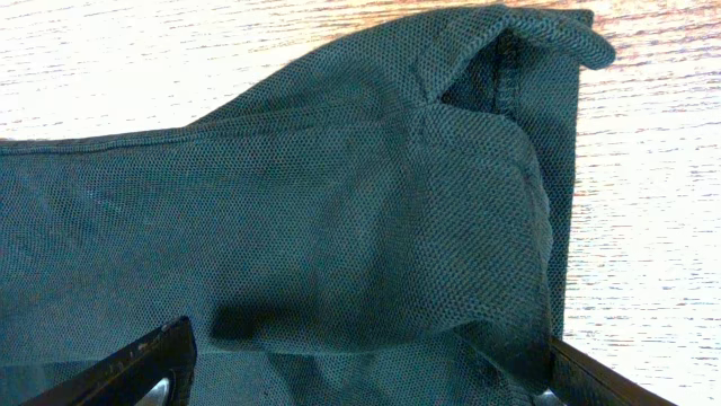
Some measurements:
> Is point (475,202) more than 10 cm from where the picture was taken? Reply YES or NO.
NO.
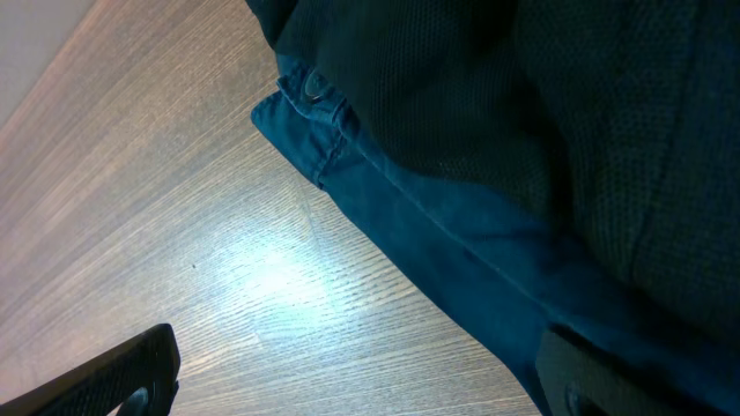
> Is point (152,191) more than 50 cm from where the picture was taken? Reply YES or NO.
NO.
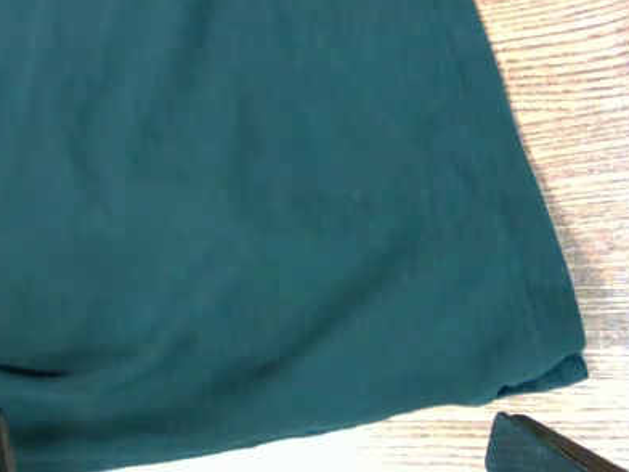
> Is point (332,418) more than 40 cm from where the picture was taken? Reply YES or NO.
NO.
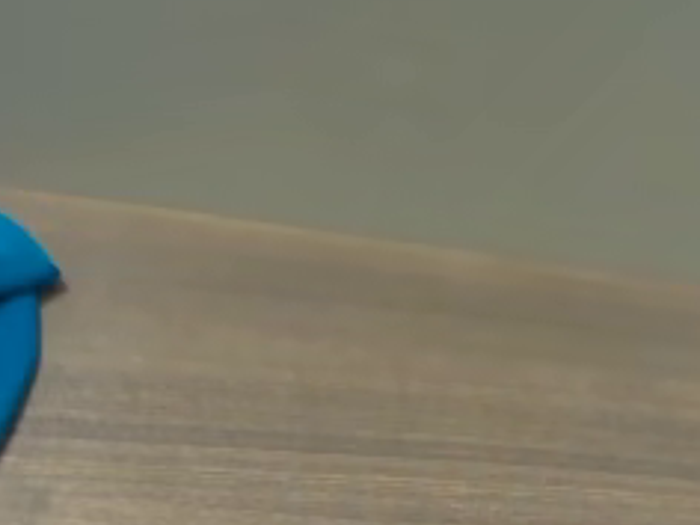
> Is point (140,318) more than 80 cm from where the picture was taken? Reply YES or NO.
NO.
